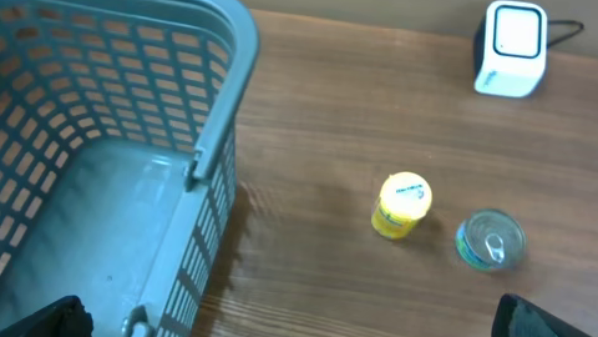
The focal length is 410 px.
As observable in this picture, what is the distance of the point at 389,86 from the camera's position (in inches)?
25.79

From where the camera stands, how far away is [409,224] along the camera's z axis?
0.47 metres

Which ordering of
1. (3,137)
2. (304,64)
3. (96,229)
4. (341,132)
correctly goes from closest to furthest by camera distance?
(3,137), (96,229), (341,132), (304,64)

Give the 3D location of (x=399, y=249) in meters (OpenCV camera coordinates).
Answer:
(0.130, 0.105, 0.526)

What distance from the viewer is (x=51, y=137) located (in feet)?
1.61

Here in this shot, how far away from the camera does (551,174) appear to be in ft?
1.91

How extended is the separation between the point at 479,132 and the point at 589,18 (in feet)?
0.90

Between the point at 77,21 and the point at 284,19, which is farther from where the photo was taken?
the point at 284,19

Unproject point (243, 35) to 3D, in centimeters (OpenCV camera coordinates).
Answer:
(-4.3, -10.3, 31.4)

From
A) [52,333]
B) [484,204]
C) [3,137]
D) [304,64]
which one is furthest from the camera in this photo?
[304,64]

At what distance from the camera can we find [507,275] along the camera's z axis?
20.12 inches

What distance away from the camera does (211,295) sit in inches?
19.43

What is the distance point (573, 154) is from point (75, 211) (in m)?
0.70

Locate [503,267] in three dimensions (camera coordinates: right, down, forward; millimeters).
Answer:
(261, 127, 516)

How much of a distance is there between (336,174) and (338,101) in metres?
0.13

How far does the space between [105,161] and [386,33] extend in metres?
0.50

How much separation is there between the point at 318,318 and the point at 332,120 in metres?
0.29

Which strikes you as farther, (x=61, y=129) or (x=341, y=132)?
(x=341, y=132)

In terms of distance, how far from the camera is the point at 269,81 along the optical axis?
2.157 ft

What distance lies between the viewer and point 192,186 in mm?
258

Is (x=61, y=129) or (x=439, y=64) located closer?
(x=61, y=129)

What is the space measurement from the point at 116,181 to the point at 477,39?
1.952 ft

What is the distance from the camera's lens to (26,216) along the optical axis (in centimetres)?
47.5
